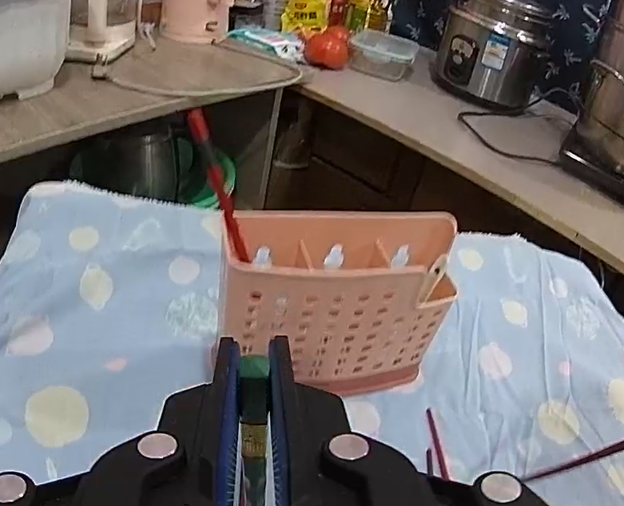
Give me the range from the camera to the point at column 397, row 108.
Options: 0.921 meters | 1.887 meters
0.921 meters
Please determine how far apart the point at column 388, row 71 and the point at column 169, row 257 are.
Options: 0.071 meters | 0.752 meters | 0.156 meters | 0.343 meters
0.752 meters
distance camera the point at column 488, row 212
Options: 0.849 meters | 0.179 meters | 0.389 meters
0.849 meters
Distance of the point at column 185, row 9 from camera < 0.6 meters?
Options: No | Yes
No
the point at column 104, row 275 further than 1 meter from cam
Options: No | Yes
No
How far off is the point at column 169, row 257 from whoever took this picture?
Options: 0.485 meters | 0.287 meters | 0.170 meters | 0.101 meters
0.485 meters
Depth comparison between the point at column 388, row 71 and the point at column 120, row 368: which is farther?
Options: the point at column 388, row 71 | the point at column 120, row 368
the point at column 388, row 71
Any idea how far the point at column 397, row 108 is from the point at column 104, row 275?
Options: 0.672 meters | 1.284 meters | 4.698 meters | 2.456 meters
0.672 meters
